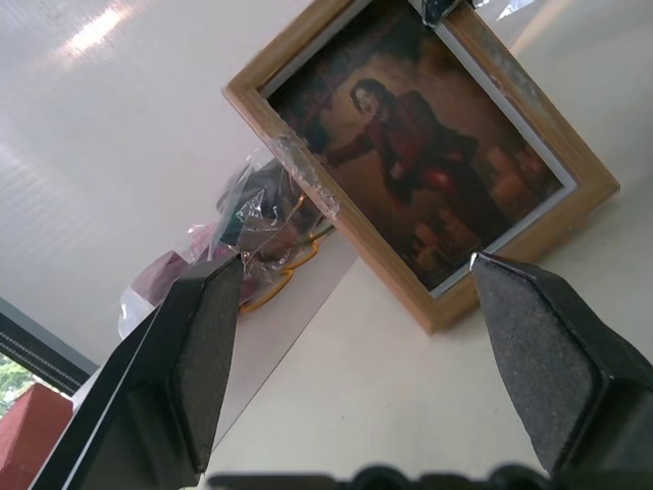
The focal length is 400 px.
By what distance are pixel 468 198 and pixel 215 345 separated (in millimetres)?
171

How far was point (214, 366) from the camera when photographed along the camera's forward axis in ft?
0.260

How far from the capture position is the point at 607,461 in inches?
2.49

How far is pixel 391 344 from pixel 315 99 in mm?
143

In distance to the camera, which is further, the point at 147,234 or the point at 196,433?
the point at 147,234

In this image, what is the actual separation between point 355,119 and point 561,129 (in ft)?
0.337

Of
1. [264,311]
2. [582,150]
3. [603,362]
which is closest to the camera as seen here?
[603,362]

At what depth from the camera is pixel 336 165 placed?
0.216 metres

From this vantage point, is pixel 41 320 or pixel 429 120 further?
pixel 41 320

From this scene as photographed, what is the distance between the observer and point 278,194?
0.410 metres

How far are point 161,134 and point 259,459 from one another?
2.223ft

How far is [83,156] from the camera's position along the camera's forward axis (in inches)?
27.42

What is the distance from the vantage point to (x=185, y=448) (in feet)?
0.223

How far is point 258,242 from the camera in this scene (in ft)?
1.292

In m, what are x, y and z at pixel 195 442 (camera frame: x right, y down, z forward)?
(-0.022, 0.034, 0.069)

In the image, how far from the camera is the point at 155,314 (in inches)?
2.81

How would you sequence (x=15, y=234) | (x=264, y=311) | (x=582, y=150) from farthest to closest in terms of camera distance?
(x=15, y=234) → (x=264, y=311) → (x=582, y=150)

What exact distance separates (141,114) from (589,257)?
76.0 cm

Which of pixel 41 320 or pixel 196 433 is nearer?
pixel 196 433

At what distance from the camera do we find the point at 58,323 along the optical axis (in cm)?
68.5

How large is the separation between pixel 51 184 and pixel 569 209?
2.501ft

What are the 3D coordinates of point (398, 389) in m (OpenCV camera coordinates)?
(0.036, 0.072, 0.202)

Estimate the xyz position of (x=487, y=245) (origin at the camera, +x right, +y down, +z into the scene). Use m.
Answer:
(0.085, 0.000, 0.214)
